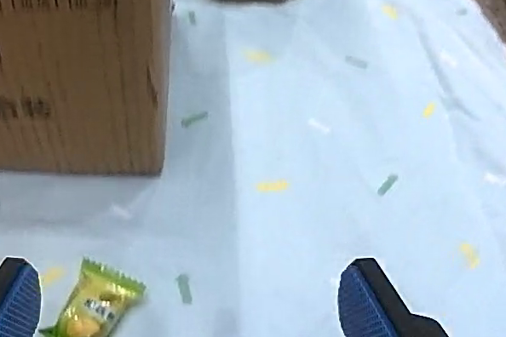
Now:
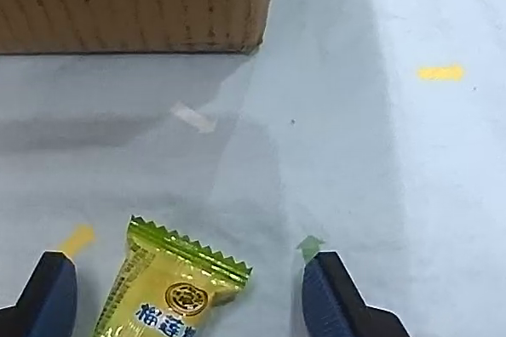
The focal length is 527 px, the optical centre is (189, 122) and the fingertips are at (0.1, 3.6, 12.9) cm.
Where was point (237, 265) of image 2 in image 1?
[139, 285]
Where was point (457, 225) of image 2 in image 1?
[275, 270]
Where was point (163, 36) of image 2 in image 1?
[105, 166]
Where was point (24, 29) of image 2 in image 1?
[27, 157]
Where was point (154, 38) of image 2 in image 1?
[100, 167]
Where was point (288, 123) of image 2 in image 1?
[175, 213]
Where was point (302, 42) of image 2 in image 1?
[187, 168]
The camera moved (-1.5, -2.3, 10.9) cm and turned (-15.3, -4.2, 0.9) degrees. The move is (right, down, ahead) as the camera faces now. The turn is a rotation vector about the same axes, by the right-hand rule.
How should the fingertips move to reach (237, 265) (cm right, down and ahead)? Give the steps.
In image 1: (139, 285)
Lens distortion: small
With the camera's turn undone = (139, 285) rotated by (15.3, 4.2, -0.9) degrees = (181, 139)
Shift in y = 139 - 265 = -126 px
Pixels from centre = 139 - 122 = 17 px
Depth = (focal length * move down - pixels from centre * move ahead) / shift = (527 * (-2.3) - 17 * 10.9) / (-126) = (-1212.1 - 185.3) / (-126) = -1397.4 / (-126) = 11.1 cm
Right of the camera = (x - centre x) * depth / focal length = (237 - 189) * 11.1 / 527 = 1.0 cm
Down from the camera = (y - centre y) * depth / focal length = (265 - 122) * 11.1 / 527 = 3.0 cm
Offset = (right, down, depth) - fingertips = (1.0, 3.0, 11.1) - (0.1, 3.6, 12.9) = (0.9, -0.6, -1.8) cm
Would closing now pinch that exact spot? yes
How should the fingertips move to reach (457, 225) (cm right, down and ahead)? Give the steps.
In image 1: (275, 270)
Lens distortion: too large to triangulate
Estimated depth ≈ 12.4 cm
Right of the camera ≈ 7.1 cm
Down from the camera ≈ 2.7 cm
Offset = (right, down, depth) - fingertips = (7.1, 2.7, 12.4) - (0.1, 3.6, 12.9) = (7.0, -0.9, -0.5) cm
Would closing now pinch that exact spot? no
